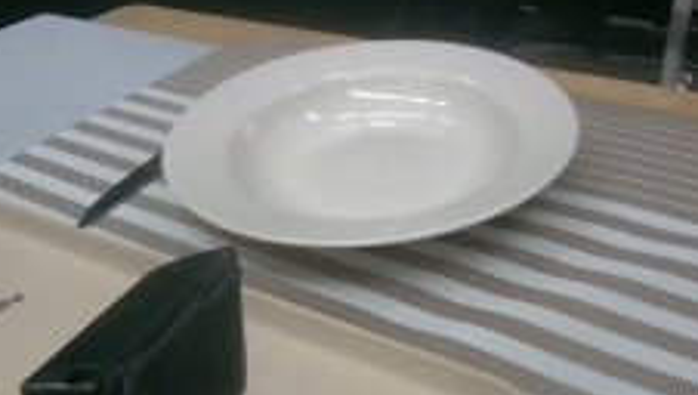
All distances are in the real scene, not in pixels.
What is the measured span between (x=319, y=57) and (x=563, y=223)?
198mm

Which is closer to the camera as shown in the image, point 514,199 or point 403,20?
point 514,199

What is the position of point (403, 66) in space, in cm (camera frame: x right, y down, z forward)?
(3.5, -8.1, 42.7)

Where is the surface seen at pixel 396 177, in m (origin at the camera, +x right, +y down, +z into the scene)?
(0.027, -0.010, 0.362)

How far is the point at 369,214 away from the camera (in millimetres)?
337

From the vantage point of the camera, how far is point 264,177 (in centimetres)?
36.7

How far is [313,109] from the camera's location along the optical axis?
1.373 ft

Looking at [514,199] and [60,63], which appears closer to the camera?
[514,199]

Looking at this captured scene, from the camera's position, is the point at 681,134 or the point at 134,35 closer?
the point at 681,134

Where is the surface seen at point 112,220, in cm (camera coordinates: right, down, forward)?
(-12.3, 1.3, 37.1)

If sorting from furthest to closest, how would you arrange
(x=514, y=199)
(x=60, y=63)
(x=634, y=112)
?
(x=60, y=63), (x=634, y=112), (x=514, y=199)

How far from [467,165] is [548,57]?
1787 millimetres

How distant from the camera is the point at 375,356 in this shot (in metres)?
0.257

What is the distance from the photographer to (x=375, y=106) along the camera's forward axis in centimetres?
42.0

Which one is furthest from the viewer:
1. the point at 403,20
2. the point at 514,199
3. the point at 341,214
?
the point at 403,20

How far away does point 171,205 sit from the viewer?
0.376 meters

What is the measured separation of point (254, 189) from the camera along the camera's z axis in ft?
1.145

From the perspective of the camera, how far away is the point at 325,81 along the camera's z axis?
428 millimetres

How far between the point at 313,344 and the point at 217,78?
0.968 ft

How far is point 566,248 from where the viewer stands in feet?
1.006

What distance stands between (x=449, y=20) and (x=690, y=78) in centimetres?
67.4

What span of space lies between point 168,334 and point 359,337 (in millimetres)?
195

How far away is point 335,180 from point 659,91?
26.6 centimetres
